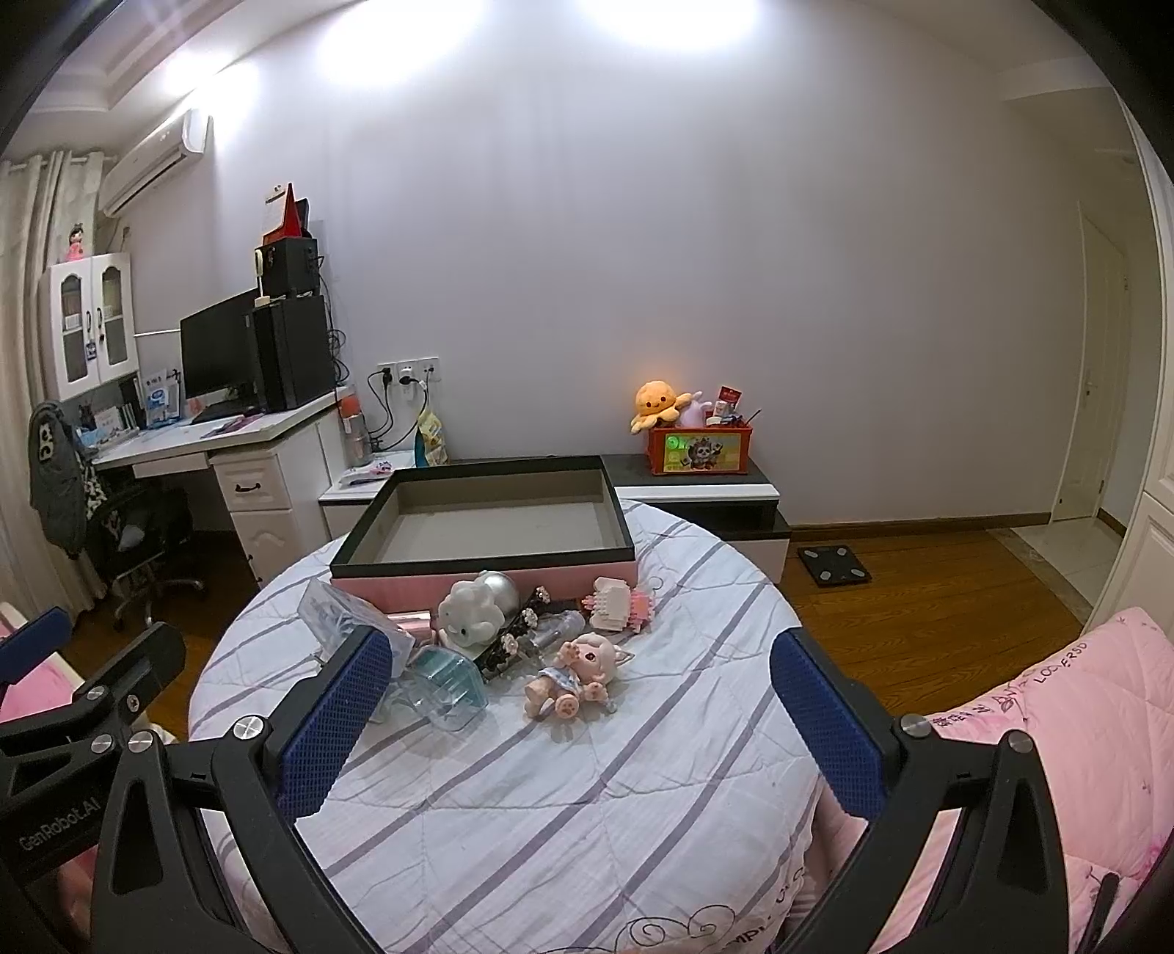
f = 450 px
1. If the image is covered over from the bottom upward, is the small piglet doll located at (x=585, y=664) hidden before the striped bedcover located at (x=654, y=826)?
No.
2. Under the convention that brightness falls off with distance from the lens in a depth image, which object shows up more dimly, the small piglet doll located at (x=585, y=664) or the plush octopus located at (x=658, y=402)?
The plush octopus.
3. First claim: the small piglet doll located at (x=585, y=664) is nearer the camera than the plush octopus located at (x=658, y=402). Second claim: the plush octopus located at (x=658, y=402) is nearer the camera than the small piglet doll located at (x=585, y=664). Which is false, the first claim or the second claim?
The second claim.
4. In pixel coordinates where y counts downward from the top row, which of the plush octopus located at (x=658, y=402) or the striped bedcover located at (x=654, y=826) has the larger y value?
The striped bedcover.
